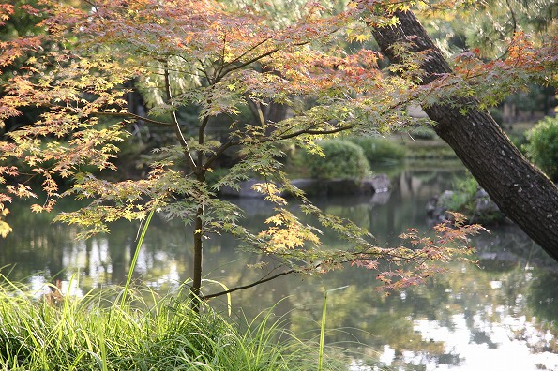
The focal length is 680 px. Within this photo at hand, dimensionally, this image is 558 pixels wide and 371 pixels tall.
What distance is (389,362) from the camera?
4282 millimetres

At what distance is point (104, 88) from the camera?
3.38 metres

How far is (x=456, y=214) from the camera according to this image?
12.0ft

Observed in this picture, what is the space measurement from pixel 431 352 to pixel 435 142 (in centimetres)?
1774

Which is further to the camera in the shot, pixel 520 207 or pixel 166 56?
pixel 520 207

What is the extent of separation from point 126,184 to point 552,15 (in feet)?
12.2

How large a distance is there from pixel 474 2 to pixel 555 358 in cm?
233

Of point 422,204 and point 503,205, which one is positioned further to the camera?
point 422,204

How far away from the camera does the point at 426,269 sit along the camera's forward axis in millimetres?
3213

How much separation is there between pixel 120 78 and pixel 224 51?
611 millimetres

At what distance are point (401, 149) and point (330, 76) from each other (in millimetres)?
16850

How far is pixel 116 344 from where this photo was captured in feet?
9.61

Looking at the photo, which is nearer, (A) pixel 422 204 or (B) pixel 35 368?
(B) pixel 35 368

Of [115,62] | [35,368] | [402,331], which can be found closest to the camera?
[35,368]

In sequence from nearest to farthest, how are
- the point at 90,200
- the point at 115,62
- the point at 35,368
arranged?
the point at 35,368 < the point at 115,62 < the point at 90,200

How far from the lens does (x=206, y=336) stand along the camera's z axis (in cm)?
283

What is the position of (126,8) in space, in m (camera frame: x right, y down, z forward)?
(-0.74, -0.86, 3.31)

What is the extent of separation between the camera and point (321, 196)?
12.6 m

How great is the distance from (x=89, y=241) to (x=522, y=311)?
5.44 metres

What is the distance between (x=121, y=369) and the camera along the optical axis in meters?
2.68

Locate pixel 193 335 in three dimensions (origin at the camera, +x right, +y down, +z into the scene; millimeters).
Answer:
(-381, 672, 3030)

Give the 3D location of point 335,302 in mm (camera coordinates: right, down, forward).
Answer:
(469, 974, 5679)

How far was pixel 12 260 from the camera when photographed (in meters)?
7.42
